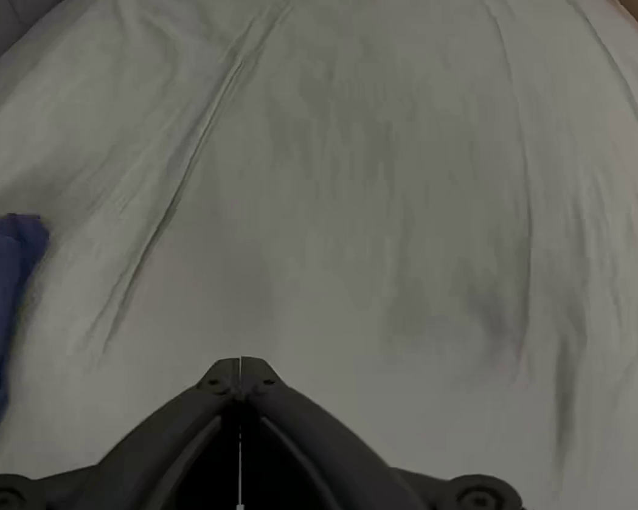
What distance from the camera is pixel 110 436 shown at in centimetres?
16.3

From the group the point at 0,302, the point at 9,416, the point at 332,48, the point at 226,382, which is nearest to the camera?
the point at 226,382

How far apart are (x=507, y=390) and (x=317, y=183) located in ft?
0.61

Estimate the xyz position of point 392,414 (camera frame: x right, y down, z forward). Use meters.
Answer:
(0.044, 0.088, 0.179)

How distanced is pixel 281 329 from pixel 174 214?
0.375 feet

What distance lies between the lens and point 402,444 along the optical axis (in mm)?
173

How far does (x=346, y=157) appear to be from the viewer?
0.25m

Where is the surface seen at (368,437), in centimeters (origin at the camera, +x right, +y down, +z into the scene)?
(3.1, 9.9, 17.4)

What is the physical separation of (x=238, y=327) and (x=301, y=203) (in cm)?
9.4

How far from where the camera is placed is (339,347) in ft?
0.64

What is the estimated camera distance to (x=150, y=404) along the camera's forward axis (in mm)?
174

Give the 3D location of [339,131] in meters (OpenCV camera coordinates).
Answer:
(0.019, -0.098, 0.266)

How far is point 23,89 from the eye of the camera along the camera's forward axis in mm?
319

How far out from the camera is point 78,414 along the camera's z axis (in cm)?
16.5

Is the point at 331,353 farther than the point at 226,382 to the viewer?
Yes

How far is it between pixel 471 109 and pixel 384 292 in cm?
19.7

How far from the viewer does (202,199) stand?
23.6 cm

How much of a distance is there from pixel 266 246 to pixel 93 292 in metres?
0.12

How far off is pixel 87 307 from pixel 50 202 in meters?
0.12

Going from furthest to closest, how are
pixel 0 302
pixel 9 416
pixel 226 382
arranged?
pixel 0 302 → pixel 9 416 → pixel 226 382

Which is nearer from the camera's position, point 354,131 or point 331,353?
point 331,353

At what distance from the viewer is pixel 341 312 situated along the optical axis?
0.669 ft
